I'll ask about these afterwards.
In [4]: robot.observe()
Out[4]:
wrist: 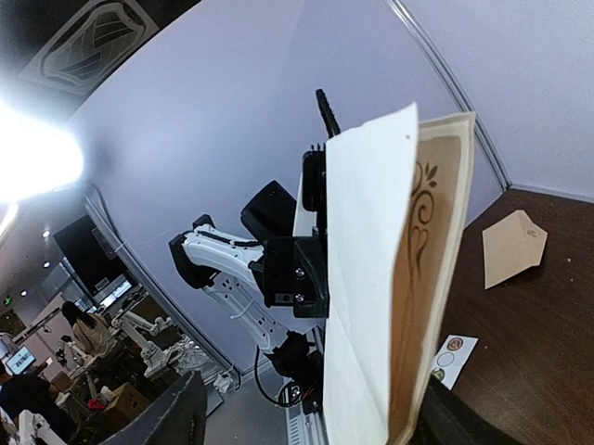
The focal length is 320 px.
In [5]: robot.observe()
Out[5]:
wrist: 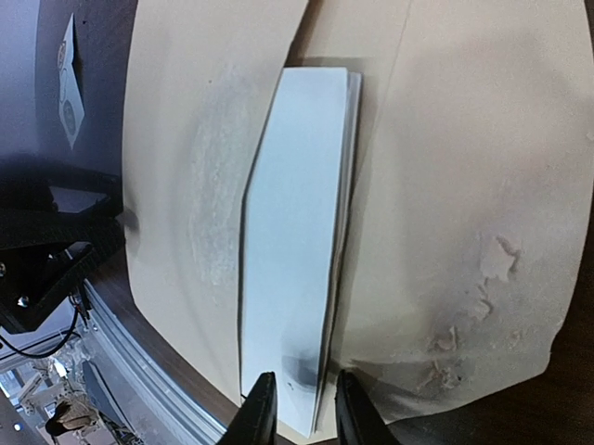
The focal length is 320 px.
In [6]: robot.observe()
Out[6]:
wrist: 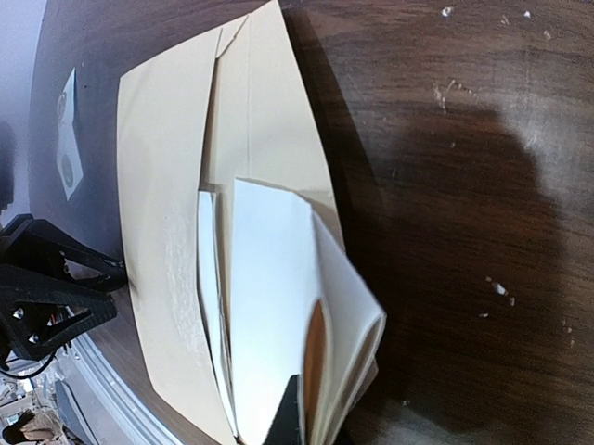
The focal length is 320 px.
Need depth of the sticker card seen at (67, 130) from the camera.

22.8 centimeters

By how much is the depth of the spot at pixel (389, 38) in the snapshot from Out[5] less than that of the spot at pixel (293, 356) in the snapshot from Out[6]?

4.0 centimeters

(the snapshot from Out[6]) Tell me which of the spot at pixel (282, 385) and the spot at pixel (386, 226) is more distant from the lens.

the spot at pixel (282, 385)

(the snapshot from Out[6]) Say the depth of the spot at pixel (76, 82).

21.6 centimeters

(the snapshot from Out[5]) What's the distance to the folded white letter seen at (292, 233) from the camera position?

8.4 centimeters

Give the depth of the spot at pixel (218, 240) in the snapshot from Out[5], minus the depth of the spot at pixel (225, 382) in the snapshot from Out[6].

-2.5 centimeters

